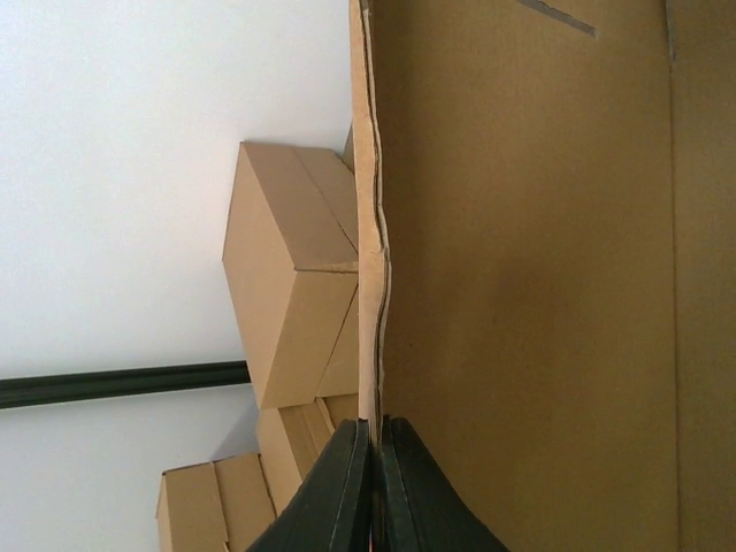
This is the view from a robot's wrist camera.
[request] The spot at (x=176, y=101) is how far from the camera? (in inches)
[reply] 19.7 inches
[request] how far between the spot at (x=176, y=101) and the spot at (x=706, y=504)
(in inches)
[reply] 22.2 inches
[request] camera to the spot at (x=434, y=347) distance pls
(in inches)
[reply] 6.0 inches
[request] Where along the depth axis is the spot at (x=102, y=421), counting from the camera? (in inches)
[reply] 25.4 inches
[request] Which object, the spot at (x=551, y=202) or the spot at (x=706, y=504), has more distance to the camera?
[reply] the spot at (x=706, y=504)
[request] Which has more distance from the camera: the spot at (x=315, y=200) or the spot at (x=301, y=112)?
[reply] the spot at (x=301, y=112)
